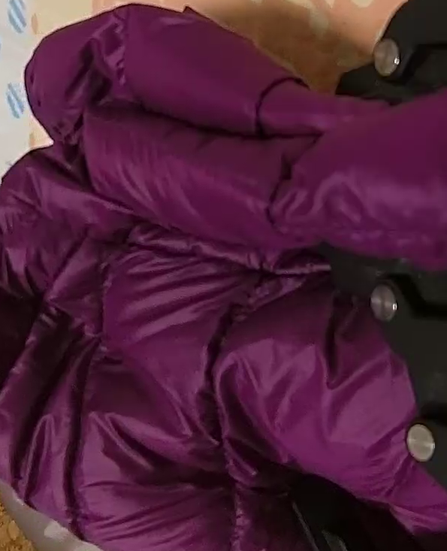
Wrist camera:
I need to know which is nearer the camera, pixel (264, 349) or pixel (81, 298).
pixel (264, 349)
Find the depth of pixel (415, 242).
69 mm
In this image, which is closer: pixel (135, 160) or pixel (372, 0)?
pixel (135, 160)
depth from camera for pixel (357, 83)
85 mm
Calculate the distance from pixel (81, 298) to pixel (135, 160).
55 mm
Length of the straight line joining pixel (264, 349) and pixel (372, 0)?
121 mm
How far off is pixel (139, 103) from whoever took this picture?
119 mm
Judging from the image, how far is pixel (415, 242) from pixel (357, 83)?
37 mm
